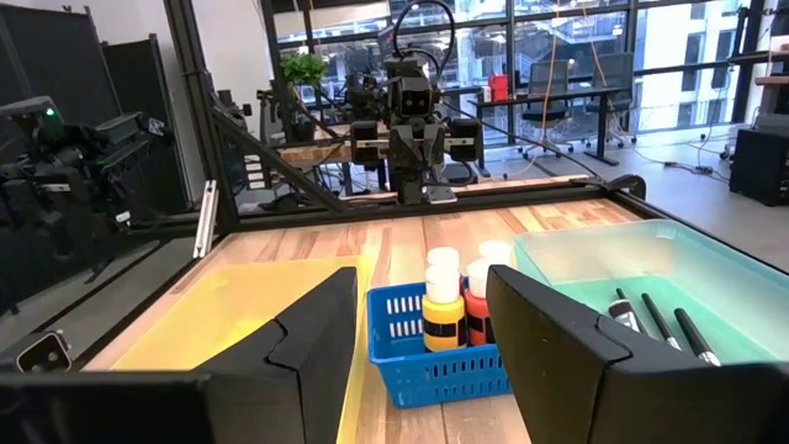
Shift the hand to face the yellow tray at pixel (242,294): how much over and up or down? 18.5 centimeters left; 18.7 centimeters down
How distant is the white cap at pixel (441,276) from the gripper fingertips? 20.5 centimeters
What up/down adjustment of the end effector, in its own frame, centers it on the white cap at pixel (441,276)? 9.4 centimeters down
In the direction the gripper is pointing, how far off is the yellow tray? 30.8 centimeters
